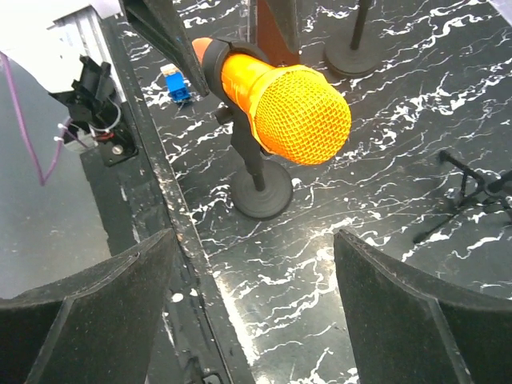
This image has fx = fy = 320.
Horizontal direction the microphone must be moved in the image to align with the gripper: left.
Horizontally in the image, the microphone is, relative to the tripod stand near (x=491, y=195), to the left.
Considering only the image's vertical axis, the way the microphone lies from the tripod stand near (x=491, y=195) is up.
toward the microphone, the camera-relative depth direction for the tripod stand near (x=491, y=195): closer
